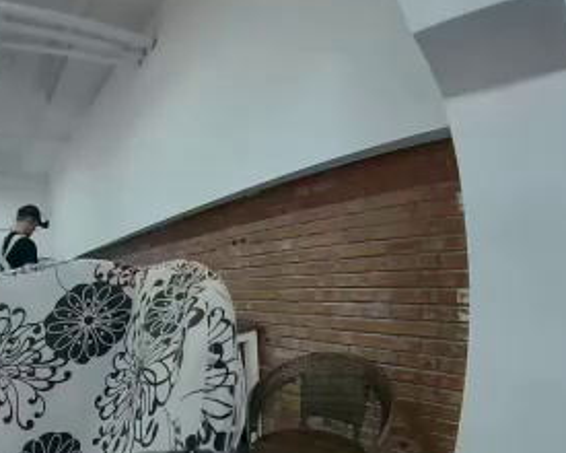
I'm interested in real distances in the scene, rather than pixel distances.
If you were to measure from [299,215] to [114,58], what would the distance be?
2.143 metres

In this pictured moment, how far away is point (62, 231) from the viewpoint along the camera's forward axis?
3889 millimetres

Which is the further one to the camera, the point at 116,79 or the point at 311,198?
the point at 116,79

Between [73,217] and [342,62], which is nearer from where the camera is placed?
[342,62]

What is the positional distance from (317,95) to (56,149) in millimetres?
4209

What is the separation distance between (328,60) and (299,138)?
1.133 ft

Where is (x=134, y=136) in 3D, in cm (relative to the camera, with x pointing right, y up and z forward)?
(-117.4, 78.7, 238.9)

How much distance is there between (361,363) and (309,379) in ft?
0.773

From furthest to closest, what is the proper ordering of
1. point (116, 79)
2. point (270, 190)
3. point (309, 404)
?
point (116, 79) > point (270, 190) > point (309, 404)

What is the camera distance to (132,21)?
7.540 ft

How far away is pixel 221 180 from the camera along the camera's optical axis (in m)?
1.697

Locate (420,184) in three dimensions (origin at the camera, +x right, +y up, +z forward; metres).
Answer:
(0.516, 0.167, 1.197)

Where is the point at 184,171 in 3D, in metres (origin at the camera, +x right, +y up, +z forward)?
(-0.607, 0.362, 1.921)

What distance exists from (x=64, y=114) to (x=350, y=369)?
4038 millimetres

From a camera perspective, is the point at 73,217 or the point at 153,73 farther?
the point at 73,217

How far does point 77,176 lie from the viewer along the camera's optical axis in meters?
3.390

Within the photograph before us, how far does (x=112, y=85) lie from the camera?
2.774m

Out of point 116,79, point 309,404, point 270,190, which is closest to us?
point 309,404

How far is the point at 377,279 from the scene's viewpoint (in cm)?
127.3

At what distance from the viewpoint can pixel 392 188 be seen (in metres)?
1.266

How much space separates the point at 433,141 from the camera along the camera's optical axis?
3.672ft

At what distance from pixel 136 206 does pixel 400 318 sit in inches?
80.19

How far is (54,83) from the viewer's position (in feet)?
8.788
